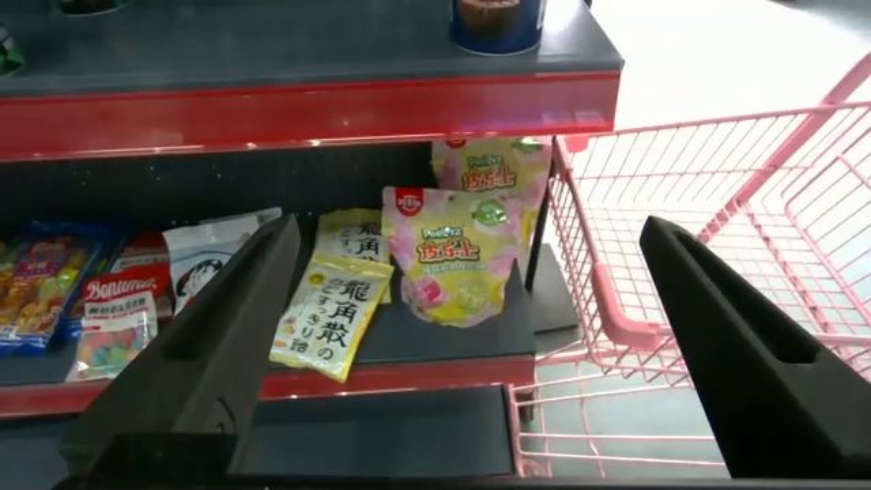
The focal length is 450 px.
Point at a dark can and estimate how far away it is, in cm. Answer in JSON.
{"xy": [494, 25], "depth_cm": 29.5}
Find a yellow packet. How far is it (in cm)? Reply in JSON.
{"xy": [334, 304], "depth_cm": 64.8}
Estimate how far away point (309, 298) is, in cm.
65.4
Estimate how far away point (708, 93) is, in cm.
203.4
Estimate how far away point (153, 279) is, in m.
0.656
